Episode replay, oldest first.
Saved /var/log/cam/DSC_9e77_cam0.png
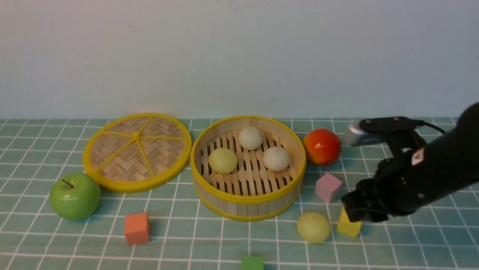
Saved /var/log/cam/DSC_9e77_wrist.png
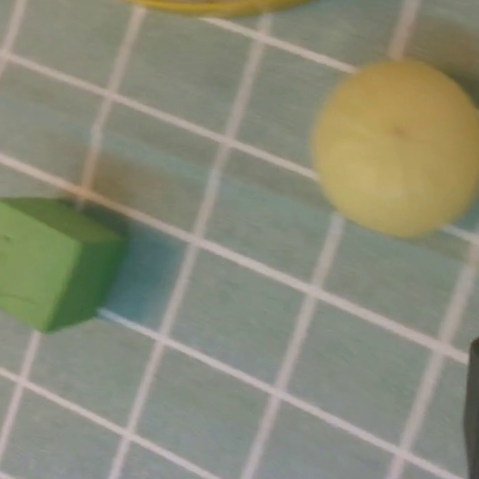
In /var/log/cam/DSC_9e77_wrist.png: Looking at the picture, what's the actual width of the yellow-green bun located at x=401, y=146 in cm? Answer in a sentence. It's about 5.8 cm across.
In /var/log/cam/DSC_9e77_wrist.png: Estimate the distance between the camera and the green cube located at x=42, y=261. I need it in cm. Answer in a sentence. The camera is 22.8 cm from the green cube located at x=42, y=261.
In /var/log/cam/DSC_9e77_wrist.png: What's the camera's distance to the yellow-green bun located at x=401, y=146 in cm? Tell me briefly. About 20.0 cm from the camera.
